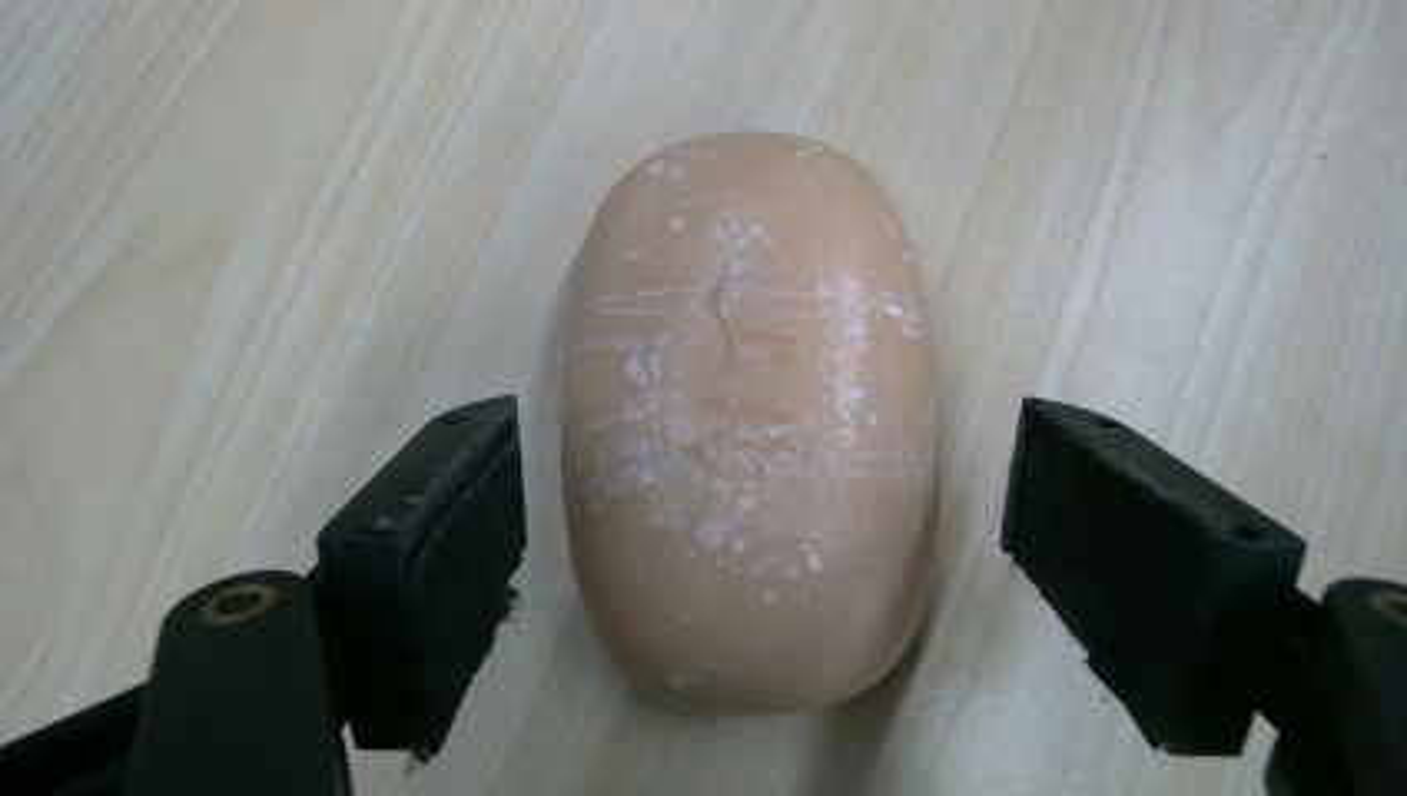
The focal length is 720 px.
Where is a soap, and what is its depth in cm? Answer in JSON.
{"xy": [751, 412], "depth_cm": 10.3}
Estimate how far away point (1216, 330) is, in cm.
12.8
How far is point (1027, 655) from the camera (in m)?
0.120
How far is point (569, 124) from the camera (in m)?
0.143
